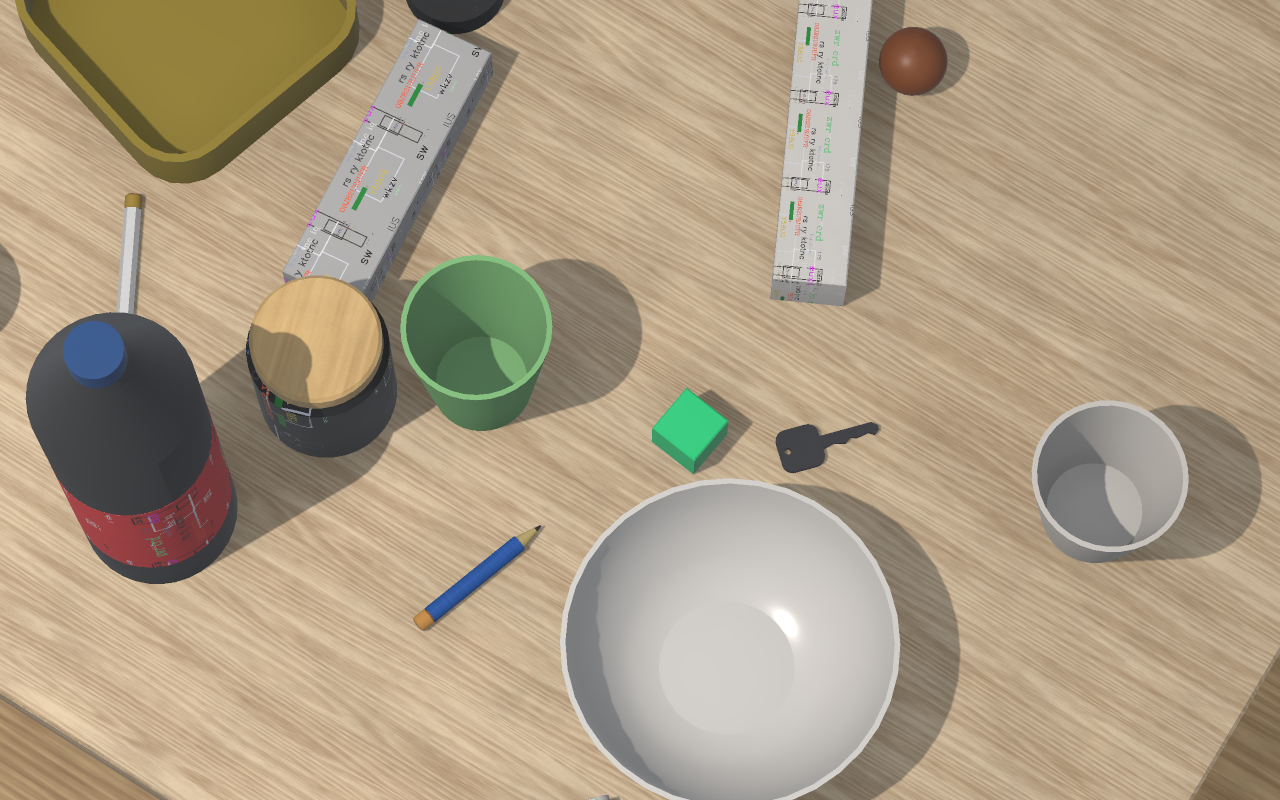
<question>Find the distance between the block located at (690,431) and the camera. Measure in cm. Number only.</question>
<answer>227</answer>
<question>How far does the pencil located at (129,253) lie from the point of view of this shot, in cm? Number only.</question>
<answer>232</answer>
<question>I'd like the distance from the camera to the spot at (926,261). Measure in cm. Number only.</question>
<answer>233</answer>
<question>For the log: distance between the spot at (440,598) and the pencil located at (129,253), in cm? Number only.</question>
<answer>27</answer>
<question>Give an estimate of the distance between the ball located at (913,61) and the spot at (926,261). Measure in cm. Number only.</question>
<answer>12</answer>
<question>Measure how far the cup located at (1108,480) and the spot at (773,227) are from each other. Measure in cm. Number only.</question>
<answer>24</answer>
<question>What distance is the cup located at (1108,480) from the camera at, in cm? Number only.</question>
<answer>230</answer>
